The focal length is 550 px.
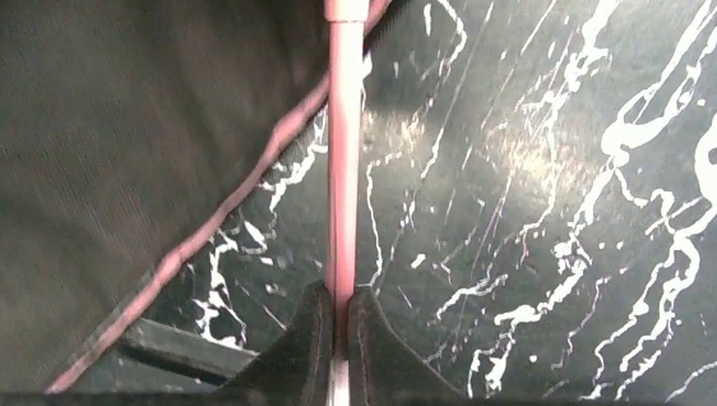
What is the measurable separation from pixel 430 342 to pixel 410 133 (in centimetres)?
11.8

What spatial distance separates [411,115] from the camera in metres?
0.25

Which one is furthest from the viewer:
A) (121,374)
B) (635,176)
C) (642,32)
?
(121,374)

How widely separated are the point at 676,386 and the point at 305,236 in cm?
21.6

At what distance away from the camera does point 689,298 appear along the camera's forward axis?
271mm

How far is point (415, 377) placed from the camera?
8.5cm

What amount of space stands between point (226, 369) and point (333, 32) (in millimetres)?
262

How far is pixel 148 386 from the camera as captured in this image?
33.7 cm

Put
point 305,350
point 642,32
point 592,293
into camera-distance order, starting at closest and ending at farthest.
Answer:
point 305,350
point 642,32
point 592,293

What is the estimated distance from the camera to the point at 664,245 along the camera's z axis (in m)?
0.26

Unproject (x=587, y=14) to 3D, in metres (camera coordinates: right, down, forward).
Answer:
(0.091, -0.074, 0.222)

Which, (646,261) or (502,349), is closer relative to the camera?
(646,261)

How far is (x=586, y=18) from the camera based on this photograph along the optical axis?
0.22 m

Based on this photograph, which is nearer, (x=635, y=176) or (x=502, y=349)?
(x=635, y=176)

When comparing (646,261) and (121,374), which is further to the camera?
(121,374)

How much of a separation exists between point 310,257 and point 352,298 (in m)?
0.15

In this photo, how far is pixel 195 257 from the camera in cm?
28.9

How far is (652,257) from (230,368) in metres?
0.24

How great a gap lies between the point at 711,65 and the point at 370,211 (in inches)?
6.10

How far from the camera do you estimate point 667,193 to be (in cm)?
25.0

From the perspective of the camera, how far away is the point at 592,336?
286 mm

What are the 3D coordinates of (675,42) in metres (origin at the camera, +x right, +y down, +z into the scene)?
(0.127, -0.064, 0.224)

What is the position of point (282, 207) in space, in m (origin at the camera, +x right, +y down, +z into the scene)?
(-0.037, 0.002, 0.271)
